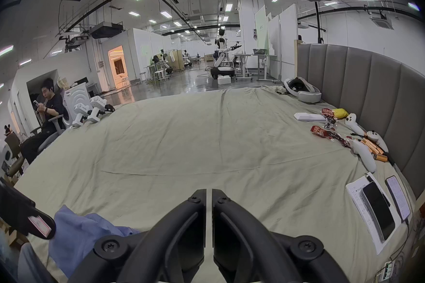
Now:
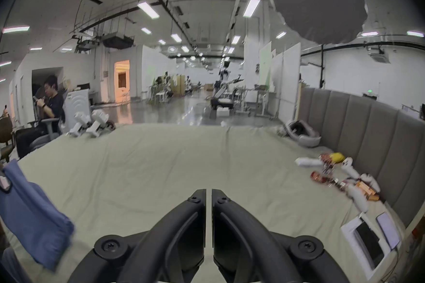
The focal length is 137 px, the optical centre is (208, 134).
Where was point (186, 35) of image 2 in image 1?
[176, 10]
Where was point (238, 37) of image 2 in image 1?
[230, 5]
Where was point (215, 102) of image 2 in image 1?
[215, 72]
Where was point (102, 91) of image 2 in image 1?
[101, 81]
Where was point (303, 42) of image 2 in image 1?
[299, 4]
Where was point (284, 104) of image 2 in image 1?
[286, 66]
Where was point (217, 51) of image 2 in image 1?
[212, 21]
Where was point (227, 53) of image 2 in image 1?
[222, 22]
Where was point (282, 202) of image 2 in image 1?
[279, 156]
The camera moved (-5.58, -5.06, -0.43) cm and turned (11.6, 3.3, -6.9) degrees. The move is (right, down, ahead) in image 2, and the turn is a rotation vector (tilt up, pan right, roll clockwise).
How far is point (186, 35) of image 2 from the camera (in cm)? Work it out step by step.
In image 1: (176, 10)
Lens distortion: too large to triangulate
Estimated depth ≈ 615.0 cm
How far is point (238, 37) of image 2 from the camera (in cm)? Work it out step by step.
In image 1: (230, 5)
Lens distortion: too large to triangulate
Estimated depth ≈ 568.0 cm
